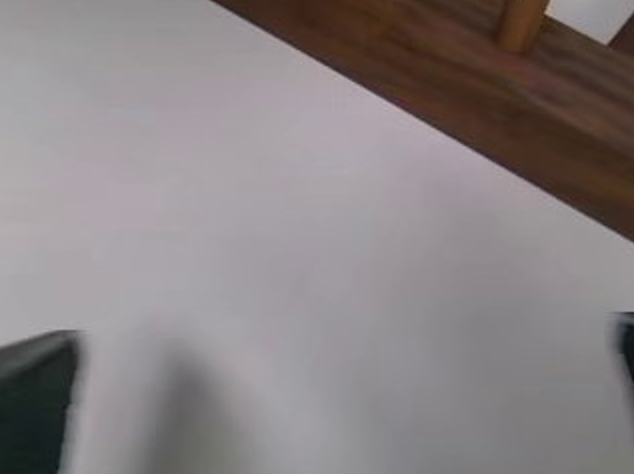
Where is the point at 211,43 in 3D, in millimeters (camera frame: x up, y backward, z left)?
(44, -182, 24)

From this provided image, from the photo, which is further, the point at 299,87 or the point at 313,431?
the point at 299,87

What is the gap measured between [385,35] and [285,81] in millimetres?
25

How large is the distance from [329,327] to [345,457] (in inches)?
0.95

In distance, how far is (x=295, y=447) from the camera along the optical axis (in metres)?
0.125

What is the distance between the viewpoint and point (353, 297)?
0.471 feet

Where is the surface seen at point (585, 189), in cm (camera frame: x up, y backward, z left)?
(0.9, -15.8, -5.2)

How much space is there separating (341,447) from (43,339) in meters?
0.053

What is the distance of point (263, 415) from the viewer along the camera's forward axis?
128 millimetres

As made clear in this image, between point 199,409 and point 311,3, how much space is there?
91 millimetres

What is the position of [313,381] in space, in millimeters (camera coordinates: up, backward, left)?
(-24, -132, 1)

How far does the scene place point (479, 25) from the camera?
0.163m

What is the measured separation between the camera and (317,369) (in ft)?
0.439

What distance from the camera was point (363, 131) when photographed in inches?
6.70

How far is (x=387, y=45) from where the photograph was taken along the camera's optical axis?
6.54 inches

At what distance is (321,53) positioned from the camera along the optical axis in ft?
0.586

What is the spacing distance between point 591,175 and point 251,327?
0.235 ft

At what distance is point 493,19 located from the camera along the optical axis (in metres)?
0.164

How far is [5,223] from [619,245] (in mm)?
118
